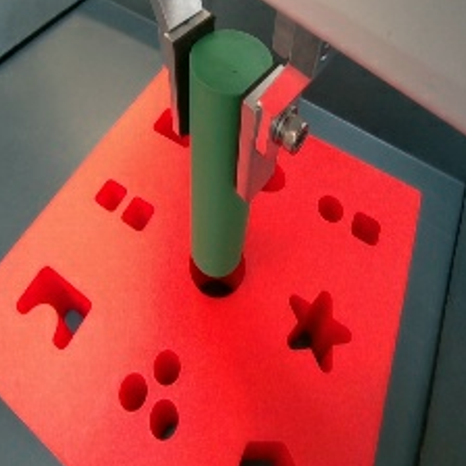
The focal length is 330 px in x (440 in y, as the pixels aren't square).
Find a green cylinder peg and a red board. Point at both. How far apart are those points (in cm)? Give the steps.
Green cylinder peg: at (223, 65), depth ≈ 12.6 cm
Red board: at (159, 375), depth ≈ 18.8 cm
Gap in the image plane ≈ 11.9 cm
Depth gap = 18.8 − 12.6 = 6.2 cm
Total distance = √(gap in the image plane² + depth gap²) = √(11.9² + 6.2²) = 13.4 cm
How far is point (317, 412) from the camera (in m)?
0.168
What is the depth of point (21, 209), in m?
0.290
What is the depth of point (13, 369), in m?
0.178
